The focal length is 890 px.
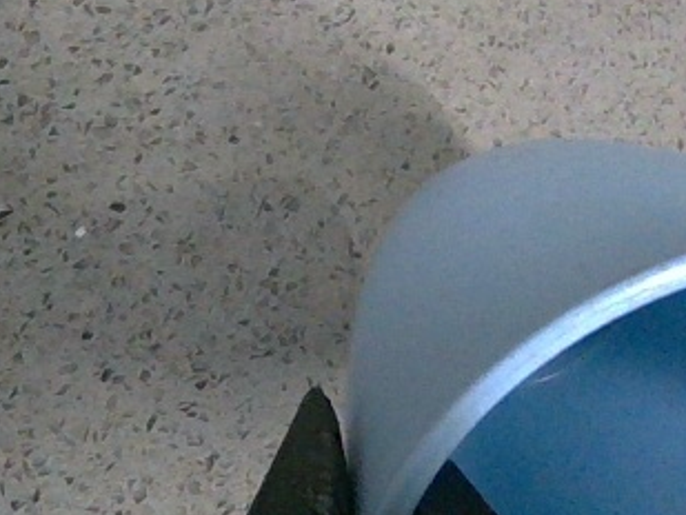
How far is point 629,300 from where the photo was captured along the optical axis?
0.069m

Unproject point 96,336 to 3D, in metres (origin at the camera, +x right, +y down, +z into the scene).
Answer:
(-0.045, 0.014, 0.158)

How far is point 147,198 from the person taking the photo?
164 millimetres

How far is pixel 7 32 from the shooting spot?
0.148 metres

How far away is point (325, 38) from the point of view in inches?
7.40

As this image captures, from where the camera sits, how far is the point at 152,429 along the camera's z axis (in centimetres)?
16.5

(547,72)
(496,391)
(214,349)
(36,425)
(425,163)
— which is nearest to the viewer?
(496,391)

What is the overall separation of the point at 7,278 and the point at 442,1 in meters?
0.118

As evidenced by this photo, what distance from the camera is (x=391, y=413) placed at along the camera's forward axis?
0.271 feet

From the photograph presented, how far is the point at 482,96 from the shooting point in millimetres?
215

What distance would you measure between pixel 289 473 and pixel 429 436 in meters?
0.017

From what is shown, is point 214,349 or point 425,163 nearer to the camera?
point 214,349

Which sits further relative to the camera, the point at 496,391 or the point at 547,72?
the point at 547,72

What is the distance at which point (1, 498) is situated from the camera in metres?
0.148

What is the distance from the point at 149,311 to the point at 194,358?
1.3 cm

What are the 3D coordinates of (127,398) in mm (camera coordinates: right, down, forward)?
(-40, 26, 162)

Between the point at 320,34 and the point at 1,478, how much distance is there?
108 millimetres

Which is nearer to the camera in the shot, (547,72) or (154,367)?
(154,367)

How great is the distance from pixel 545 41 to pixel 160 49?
0.107 m

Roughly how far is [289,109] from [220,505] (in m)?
0.081

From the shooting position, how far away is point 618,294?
0.228ft

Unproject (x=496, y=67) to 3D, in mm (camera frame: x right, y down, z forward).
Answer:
(36, -46, 218)

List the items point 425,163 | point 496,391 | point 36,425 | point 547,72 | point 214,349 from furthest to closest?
point 547,72
point 425,163
point 214,349
point 36,425
point 496,391
